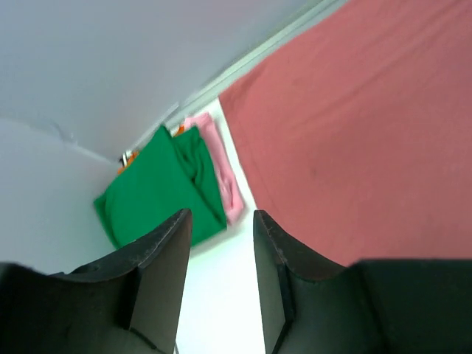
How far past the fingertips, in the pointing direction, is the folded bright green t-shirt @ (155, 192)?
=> 9.0in.
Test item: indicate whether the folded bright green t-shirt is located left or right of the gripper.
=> Left.
